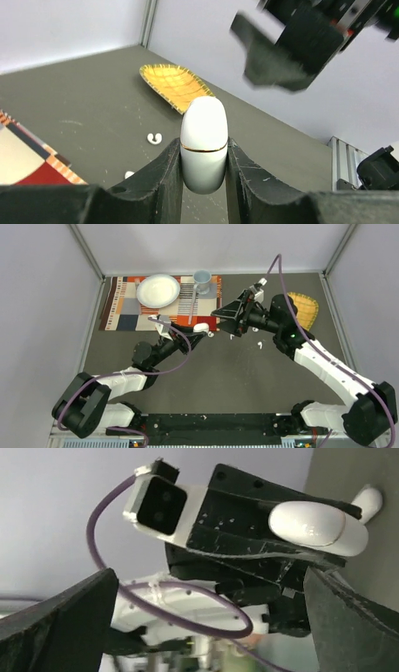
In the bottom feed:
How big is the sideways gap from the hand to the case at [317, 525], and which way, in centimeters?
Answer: right by 5.4 cm
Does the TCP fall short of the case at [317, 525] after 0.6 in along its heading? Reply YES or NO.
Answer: YES
